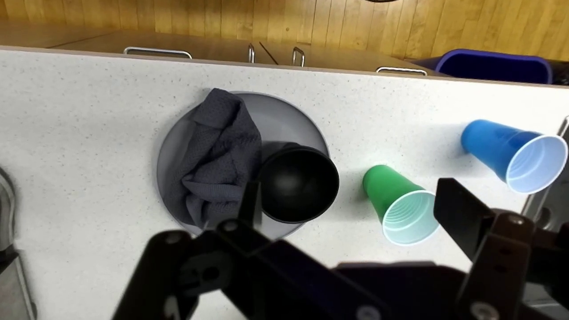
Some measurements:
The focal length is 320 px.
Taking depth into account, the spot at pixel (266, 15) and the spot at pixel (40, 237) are 102.1 cm apart.
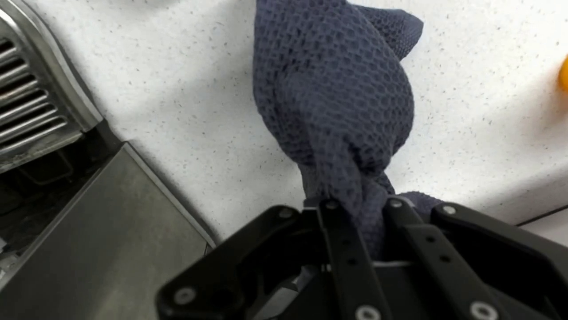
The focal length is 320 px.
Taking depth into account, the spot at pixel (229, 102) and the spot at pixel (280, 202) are 12.9 cm apart.
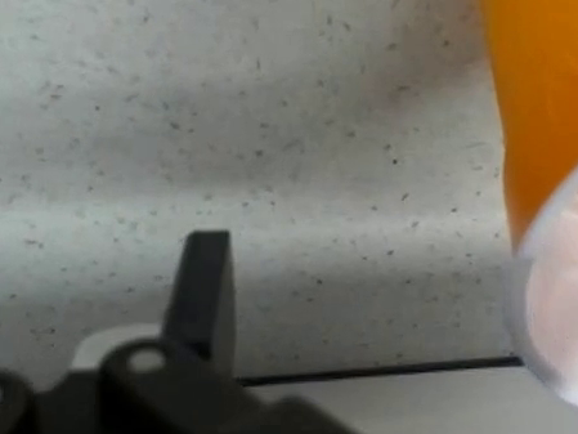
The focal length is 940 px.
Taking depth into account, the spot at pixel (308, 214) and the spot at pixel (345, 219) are 1.3 cm apart.
